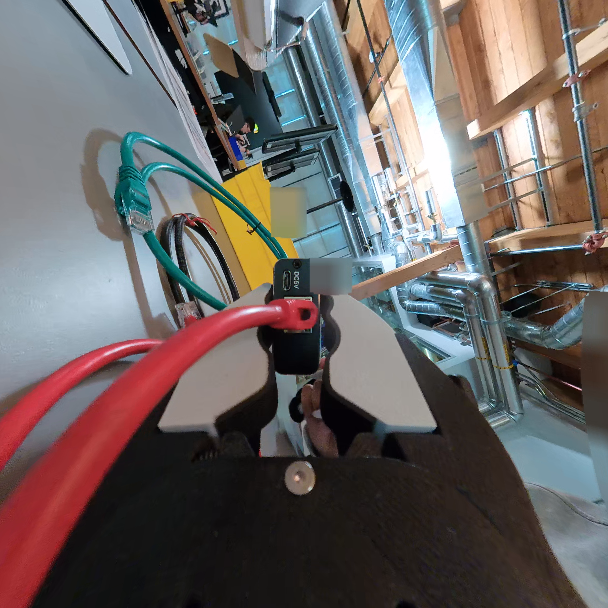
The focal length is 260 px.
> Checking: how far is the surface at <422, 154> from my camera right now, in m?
~3.999 meters
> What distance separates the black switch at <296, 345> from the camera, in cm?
~11.7 centimeters
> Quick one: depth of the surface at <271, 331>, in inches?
~4.1 inches
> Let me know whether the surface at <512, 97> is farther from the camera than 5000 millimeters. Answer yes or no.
No
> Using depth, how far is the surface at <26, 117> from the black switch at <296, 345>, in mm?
~144 millimeters
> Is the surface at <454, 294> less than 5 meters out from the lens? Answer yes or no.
Yes
